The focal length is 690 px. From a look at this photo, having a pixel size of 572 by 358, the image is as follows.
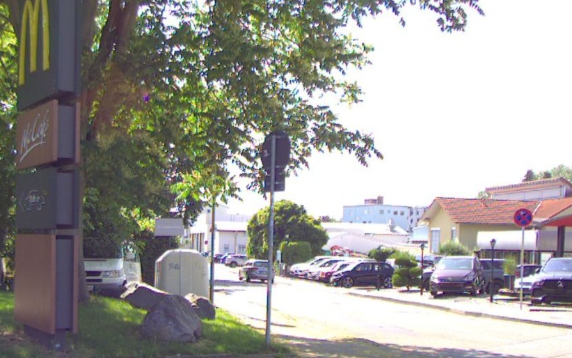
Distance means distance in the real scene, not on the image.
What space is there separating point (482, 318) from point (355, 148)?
278 inches

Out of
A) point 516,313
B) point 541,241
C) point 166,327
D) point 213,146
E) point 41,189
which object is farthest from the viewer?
point 541,241

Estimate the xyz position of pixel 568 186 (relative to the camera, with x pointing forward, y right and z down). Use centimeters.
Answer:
(6371, 2415, 81)

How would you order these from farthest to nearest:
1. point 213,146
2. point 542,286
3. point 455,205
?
point 455,205 → point 542,286 → point 213,146

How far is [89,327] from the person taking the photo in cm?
849

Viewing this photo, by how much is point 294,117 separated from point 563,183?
183 feet

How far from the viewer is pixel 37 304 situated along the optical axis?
295 inches

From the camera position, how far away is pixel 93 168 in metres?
9.44

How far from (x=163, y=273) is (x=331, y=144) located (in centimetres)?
715

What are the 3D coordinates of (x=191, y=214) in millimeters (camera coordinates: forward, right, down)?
(49327, -6935, 2462)

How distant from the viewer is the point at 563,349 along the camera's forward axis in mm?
12204

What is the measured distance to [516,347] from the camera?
11989mm

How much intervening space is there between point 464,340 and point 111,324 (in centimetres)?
710

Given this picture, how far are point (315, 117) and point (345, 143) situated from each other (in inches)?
35.4

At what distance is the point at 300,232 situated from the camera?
59.2m

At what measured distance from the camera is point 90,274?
656 inches

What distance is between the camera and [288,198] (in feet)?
198

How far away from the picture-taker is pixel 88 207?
60.1 ft

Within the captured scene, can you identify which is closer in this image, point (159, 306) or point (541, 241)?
point (159, 306)

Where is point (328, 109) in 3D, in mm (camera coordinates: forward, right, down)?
(13570, 766, -1265)

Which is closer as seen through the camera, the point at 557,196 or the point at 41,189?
the point at 41,189

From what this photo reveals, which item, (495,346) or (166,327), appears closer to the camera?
(166,327)

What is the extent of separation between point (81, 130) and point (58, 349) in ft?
14.2
